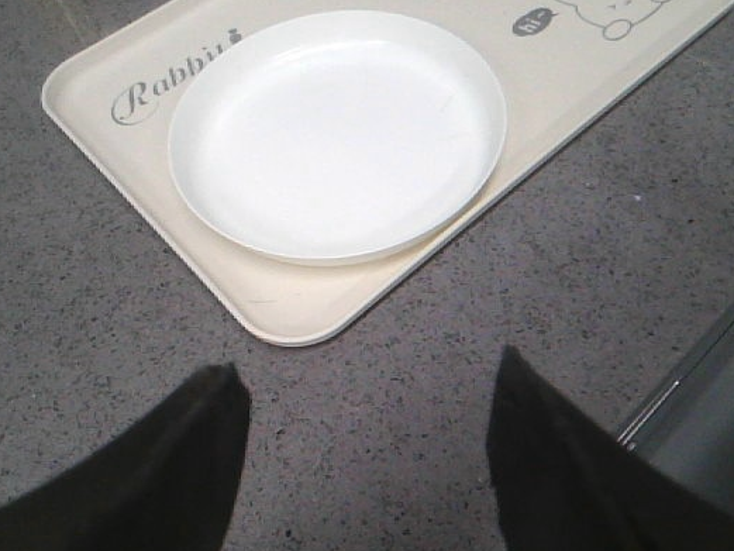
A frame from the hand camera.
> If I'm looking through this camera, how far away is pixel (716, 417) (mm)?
Roughly 287 millimetres from the viewpoint.
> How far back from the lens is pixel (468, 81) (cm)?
That's 39.2 centimetres.
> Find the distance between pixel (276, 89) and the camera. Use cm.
The camera is 41.6 centimetres from pixel (276, 89).
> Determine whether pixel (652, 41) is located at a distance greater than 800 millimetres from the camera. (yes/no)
No
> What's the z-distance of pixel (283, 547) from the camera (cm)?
Somewhere near 27.7 centimetres.
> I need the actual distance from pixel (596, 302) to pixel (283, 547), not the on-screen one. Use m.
0.174 metres
